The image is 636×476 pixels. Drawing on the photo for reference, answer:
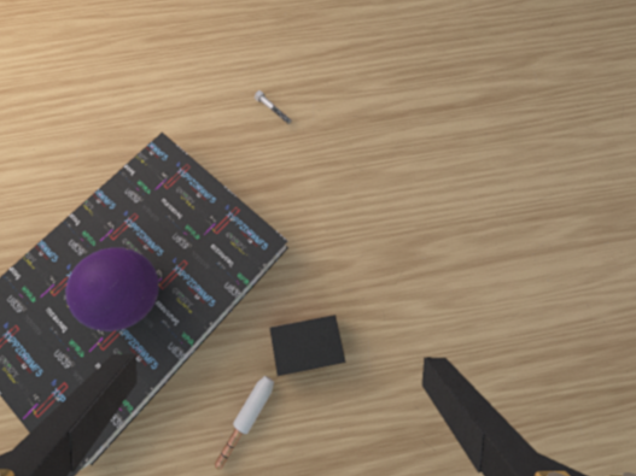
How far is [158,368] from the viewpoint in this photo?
0.24 meters

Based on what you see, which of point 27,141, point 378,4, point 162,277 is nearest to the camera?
point 162,277

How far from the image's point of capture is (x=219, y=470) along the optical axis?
0.26 metres

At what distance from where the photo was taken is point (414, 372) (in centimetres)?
28.2

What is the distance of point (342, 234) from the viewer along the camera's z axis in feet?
0.99

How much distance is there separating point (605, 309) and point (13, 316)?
0.47m

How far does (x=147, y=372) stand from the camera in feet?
0.79

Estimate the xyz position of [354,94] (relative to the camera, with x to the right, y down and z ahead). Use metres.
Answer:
(0.036, -0.147, 0.337)

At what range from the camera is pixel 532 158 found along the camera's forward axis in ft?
1.09

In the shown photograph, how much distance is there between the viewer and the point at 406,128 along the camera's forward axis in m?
0.33

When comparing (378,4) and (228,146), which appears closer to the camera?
(228,146)

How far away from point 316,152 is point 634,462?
0.34m

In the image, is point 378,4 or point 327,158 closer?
point 327,158

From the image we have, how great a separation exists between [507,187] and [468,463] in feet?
0.76

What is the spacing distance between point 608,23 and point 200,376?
0.55 meters

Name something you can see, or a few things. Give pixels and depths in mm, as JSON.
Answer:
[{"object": "plug", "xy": [246, 417], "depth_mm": 253}, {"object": "bolt", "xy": [272, 106], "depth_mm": 320}, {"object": "book", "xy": [188, 263], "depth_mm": 261}, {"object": "ball", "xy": [112, 289], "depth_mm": 201}, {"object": "block", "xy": [307, 345], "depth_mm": 259}]

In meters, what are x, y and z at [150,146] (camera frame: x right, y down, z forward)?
(-0.148, -0.081, 0.281)

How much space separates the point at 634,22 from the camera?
1.245 ft
